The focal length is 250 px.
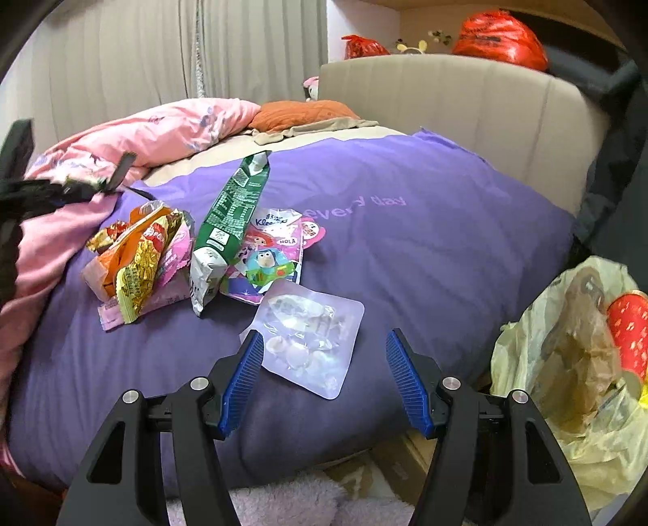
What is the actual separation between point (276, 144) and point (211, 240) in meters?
0.61

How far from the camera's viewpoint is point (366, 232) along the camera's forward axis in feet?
0.93

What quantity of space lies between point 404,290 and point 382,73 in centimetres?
100.8

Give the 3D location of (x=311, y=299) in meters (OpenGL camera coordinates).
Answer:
(-0.010, -0.021, -0.188)

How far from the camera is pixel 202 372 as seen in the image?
6.28 inches

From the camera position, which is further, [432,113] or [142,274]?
[432,113]

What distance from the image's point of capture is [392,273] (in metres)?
0.23

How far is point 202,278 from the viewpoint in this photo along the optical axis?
169 mm

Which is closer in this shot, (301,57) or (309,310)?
(309,310)

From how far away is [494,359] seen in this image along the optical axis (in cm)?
17.1

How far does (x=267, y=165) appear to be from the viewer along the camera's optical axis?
9.56 inches

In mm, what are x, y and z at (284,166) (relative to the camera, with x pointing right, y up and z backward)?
(-80, 213, -473)

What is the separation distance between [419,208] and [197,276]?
0.29m

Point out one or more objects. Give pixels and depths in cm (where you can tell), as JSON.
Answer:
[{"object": "orange pillow", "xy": [304, 111], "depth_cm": 76.3}, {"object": "pink duvet", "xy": [170, 129], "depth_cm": 56.3}, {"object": "beige headboard", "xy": [465, 93], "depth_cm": 51.3}, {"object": "cardboard box", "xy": [400, 465], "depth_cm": 30.9}, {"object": "cartoon tissue pack", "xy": [271, 251], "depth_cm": 21.7}, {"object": "clear shiny pouch", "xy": [319, 323]}]

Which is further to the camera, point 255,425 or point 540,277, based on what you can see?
point 540,277

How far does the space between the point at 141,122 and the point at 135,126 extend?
3.8 centimetres

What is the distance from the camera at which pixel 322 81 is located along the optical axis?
116.4 centimetres

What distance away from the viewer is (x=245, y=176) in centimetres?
23.0
